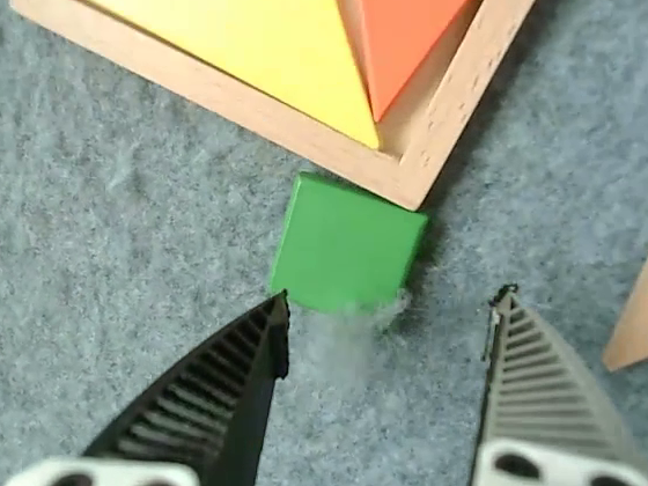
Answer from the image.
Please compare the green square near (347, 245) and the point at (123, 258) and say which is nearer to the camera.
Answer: the green square near (347, 245)
